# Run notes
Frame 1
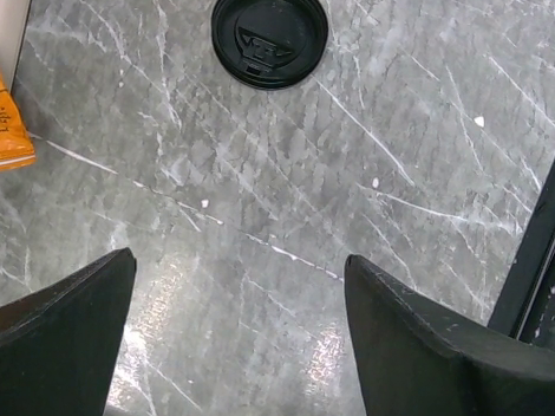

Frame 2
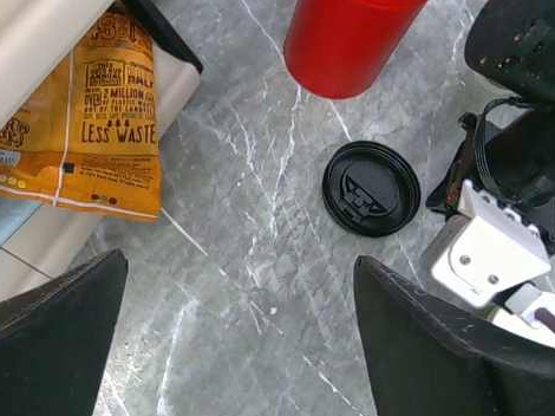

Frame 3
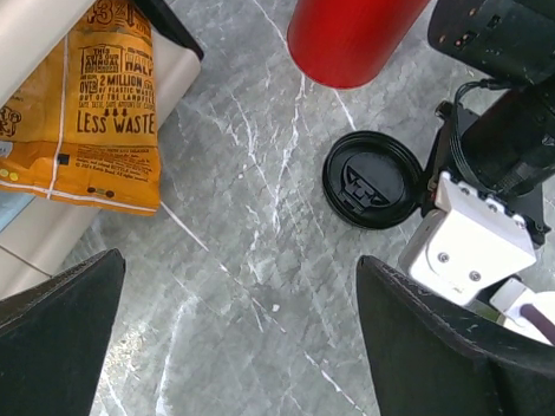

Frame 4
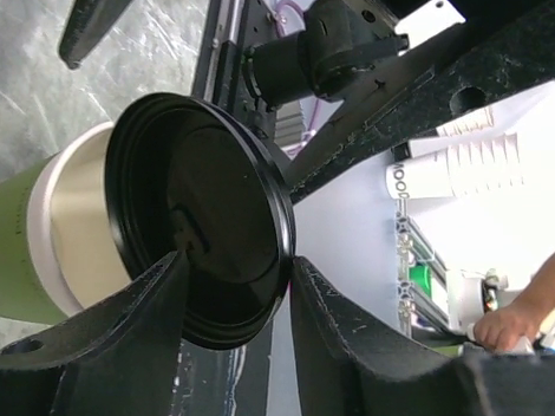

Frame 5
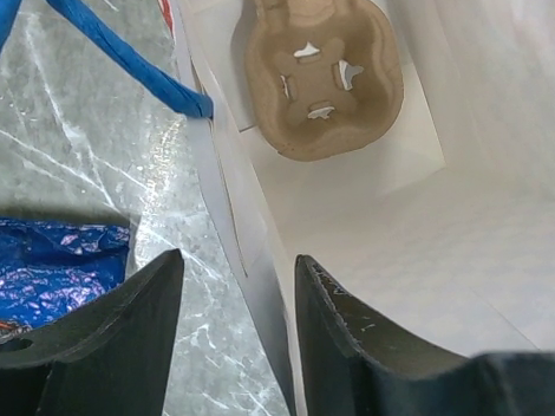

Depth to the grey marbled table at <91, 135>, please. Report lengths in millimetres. 359 mm
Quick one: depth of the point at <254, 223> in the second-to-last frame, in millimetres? 146 mm
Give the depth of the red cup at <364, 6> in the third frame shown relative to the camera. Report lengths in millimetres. 361 mm
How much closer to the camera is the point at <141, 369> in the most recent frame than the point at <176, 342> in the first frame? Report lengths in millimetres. 270 mm
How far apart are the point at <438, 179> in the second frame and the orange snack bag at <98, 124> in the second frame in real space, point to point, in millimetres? 331 mm
